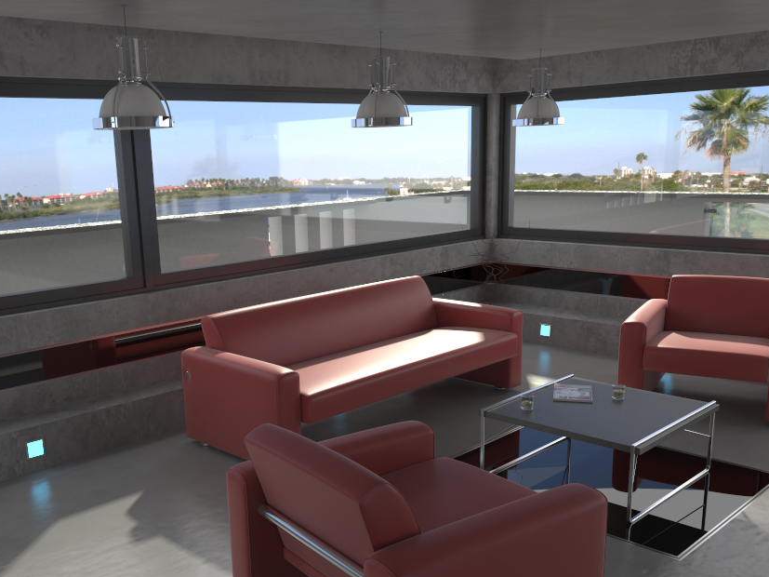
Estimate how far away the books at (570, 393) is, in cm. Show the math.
Edges: (553, 392), (592, 394)
True size ≈ 24.2 cm
Size in pixels = sqrt((592 - 553)^2 + (394 - 392)^2) = 39 px
Focal length ≈ 820 px
Distance = focal length * true size / size in pixels = 820 * 24.2 / 39 = 508.8 cm
